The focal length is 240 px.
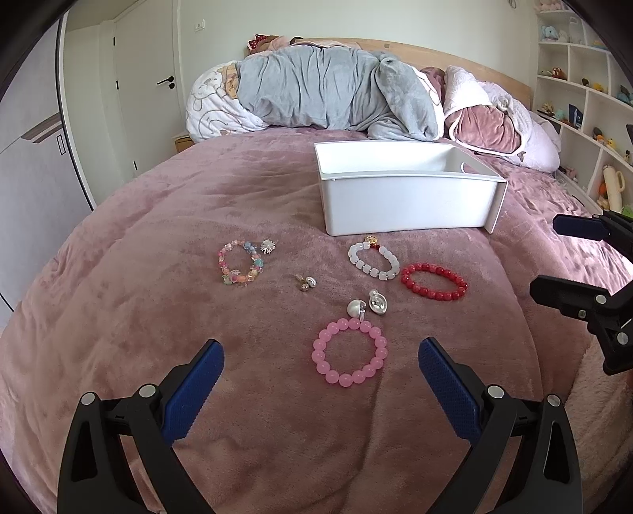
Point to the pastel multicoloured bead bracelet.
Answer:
[240,264]

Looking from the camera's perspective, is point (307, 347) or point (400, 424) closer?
point (400, 424)

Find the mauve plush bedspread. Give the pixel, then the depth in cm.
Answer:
(166, 221), 37.5 cm

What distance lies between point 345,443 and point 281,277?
0.634 feet

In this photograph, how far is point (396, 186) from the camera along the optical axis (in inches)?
11.45

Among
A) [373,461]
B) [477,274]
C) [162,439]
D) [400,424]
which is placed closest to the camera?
[162,439]

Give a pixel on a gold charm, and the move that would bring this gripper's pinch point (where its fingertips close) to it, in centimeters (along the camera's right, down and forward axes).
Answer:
[371,240], offset (7.4, -8.1, 20.3)

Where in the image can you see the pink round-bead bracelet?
(349,353)

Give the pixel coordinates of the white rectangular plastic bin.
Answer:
(404, 201)

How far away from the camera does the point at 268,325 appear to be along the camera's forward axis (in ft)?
0.78

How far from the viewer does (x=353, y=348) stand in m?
0.22

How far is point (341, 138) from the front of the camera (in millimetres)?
796

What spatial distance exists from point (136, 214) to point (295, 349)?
1.447ft

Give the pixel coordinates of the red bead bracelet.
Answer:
[434,280]

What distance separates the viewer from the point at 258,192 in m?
0.47

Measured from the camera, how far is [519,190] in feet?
1.96

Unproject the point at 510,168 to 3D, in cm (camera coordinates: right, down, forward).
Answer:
(83.8, -45.6, 73.9)

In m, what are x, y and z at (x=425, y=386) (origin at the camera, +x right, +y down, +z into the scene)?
(0.096, 0.103, 0.187)

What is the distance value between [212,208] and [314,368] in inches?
13.70

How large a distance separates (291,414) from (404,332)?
0.436 feet

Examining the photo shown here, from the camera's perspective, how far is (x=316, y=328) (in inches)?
9.29

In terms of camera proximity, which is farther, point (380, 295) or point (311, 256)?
point (311, 256)

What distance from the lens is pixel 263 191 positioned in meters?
0.47
